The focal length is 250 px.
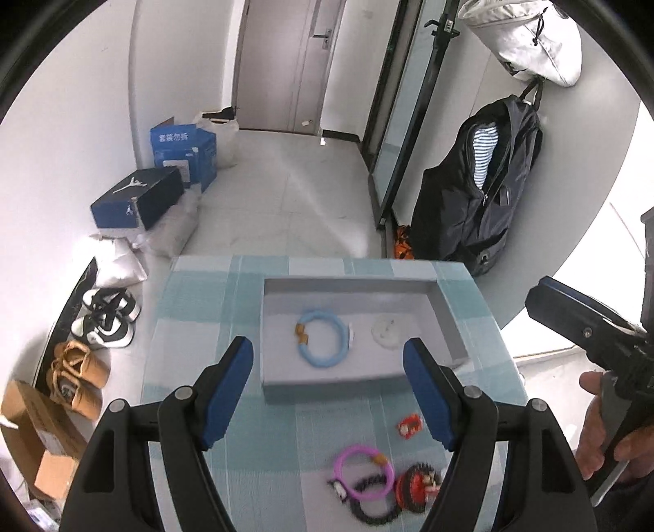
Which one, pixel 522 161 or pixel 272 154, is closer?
pixel 522 161

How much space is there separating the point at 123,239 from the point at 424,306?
3.139 ft

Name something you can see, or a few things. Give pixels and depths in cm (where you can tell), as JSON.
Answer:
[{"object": "pink bracelet", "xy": [364, 473]}, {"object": "light blue bracelet", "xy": [323, 342]}, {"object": "black beaded band", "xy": [370, 514]}, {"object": "small red charm", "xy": [409, 426], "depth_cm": 19.2}, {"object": "blue checked cloth", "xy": [196, 310], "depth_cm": 24.3}, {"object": "grey box tray", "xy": [444, 304], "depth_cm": 23.7}]

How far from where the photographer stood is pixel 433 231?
514mm

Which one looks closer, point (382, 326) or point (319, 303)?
point (319, 303)

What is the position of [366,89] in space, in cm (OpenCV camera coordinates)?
(35.0, -166.1, 173.0)

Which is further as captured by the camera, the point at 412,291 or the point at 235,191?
the point at 235,191

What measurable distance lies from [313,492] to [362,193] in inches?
56.42

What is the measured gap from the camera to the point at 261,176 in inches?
53.12

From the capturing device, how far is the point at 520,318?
0.433 metres

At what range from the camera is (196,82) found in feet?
3.666

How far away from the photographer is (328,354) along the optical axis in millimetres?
240

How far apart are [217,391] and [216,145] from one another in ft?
4.794

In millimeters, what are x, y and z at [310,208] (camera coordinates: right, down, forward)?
(-78, -348, 1199)

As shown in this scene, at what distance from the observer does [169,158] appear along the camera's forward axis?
3.124 ft

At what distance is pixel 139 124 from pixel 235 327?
1201mm

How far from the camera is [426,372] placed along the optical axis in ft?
0.279

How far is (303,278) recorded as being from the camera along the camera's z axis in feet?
0.729
